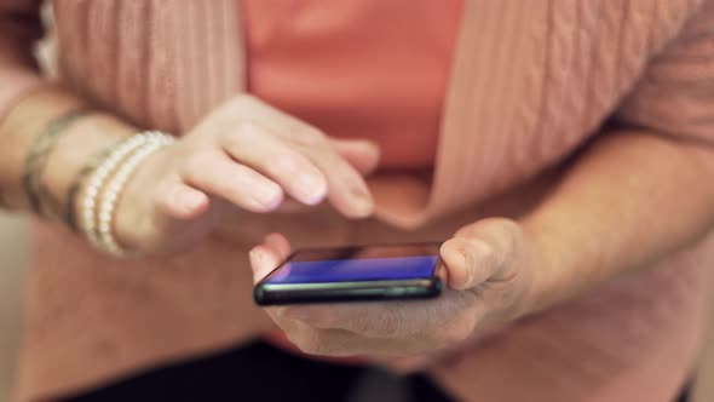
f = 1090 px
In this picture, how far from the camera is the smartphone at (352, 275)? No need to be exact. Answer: Roughly 410 millimetres from the viewpoint.
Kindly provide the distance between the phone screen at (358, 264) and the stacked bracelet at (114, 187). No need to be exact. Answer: Roughly 154 millimetres in a straight line.
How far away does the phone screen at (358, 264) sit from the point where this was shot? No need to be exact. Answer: Close to 434 millimetres.
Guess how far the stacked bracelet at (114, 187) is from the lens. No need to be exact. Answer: 527 millimetres.
